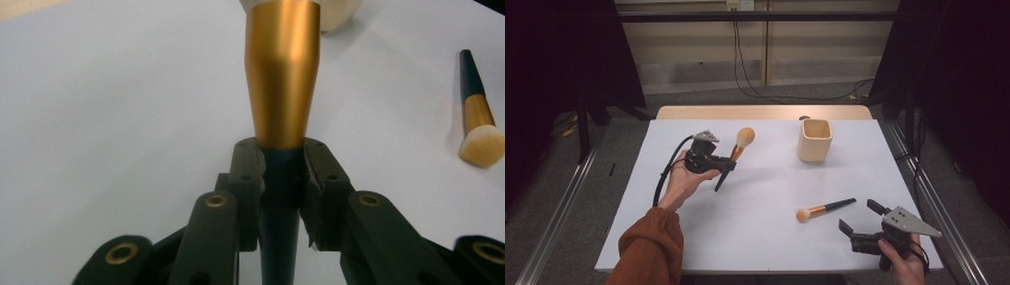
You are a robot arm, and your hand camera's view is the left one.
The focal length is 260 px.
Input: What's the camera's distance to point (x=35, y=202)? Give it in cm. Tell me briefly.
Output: The distance between the lens and point (x=35, y=202) is 14.8 cm.
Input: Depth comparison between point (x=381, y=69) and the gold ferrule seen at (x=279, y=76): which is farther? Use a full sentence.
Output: Of the two, point (x=381, y=69) and the gold ferrule seen at (x=279, y=76), the farther is point (x=381, y=69).
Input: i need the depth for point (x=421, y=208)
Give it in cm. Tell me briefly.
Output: Point (x=421, y=208) has a depth from the camera of 19.5 cm.
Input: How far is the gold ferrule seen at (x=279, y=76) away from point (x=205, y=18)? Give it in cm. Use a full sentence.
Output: The segment joining the gold ferrule seen at (x=279, y=76) and point (x=205, y=18) has a length of 22.3 cm.
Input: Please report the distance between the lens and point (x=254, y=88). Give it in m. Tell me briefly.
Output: Measured from the camera, point (x=254, y=88) is 0.075 m away.
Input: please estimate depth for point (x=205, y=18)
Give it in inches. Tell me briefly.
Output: Point (x=205, y=18) sits 10.2 in from the camera.
